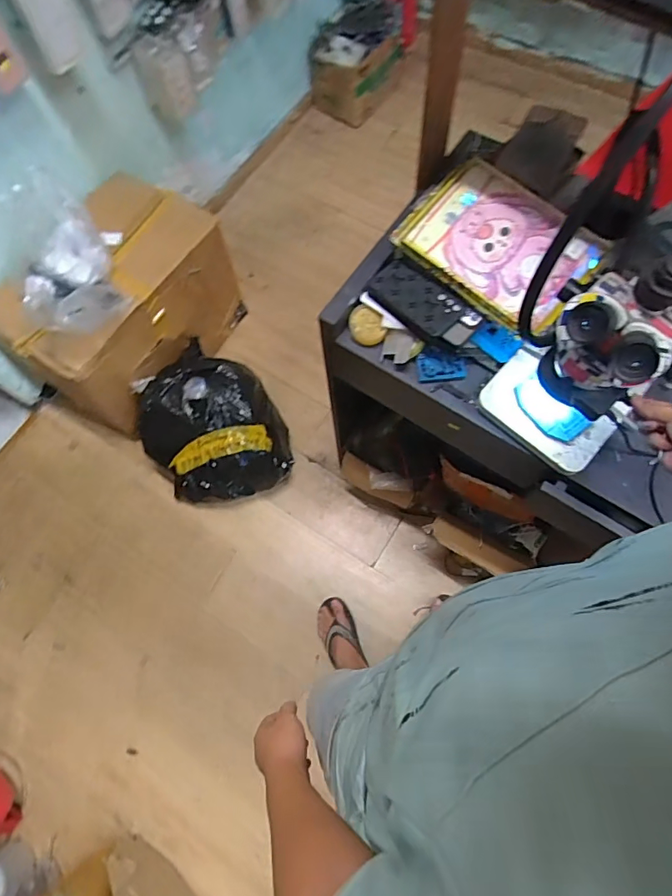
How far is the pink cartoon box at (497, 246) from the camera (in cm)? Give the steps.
Opposite edges: (418, 201), (560, 312)
Actual span ≈ 28.8 cm
Span in the image = √((560 - 418)² + (312 - 201)²) = 180 px
Focal length ≈ 500 px
Distance = focal length × actual span / span in the image = 500 × 28.8 / 180 = 80.0 cm
